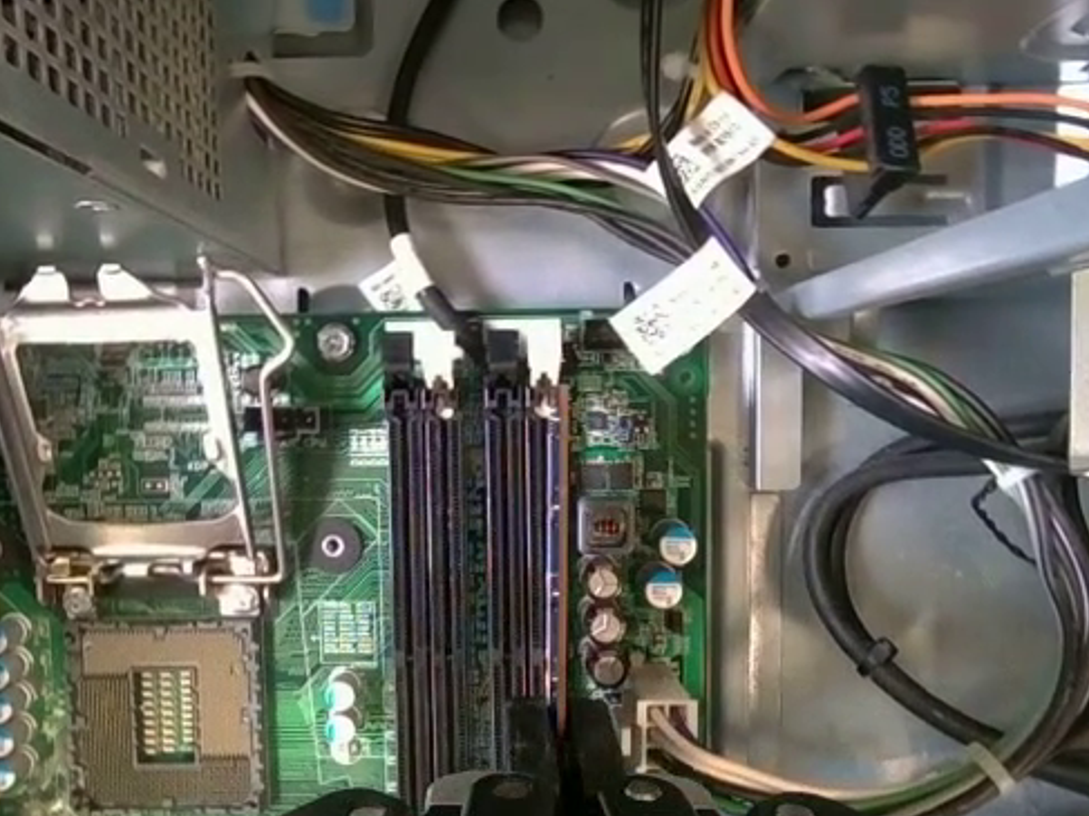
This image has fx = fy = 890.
Query: With the gripper opened to 66 mm, will the CPU socket fit between the fingers?
A. Yes B. No
Result: A
Query: Which lies at a shorter distance from the camera: the ram or the power supply?
A. the ram B. the power supply
Result: B
Query: Estimate depth: the CPU socket.
A. 369 mm B. 192 mm
Result: B
